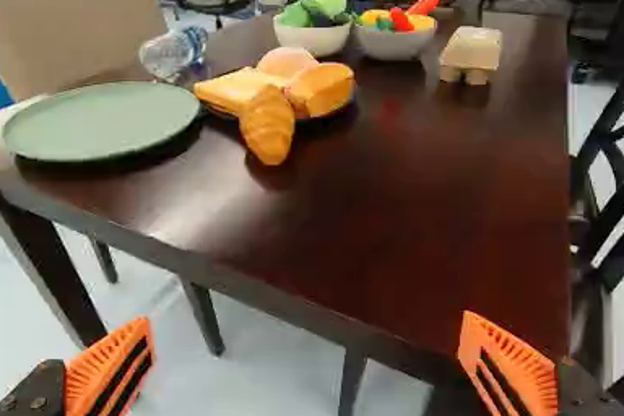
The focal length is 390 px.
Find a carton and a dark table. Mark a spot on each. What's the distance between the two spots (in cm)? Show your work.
Carton: at (472, 57), depth ~ 63.9 cm
Dark table: at (372, 234), depth ~ 36.4 cm
Offset across the image ~ 35.9 cm
Depth offset = 63.9 - 36.4 = 27.5 cm
Straight-line distance = sqrt(offset across the image**2 + depth offset**2) = sqrt(35.9**2 + 27.5**2) = 45.2 cm
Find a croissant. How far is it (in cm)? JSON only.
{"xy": [267, 125], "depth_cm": 45.3}
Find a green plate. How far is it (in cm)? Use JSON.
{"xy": [99, 122], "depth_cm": 54.7}
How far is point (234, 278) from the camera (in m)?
0.332
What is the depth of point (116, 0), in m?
1.029
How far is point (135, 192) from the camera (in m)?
0.419
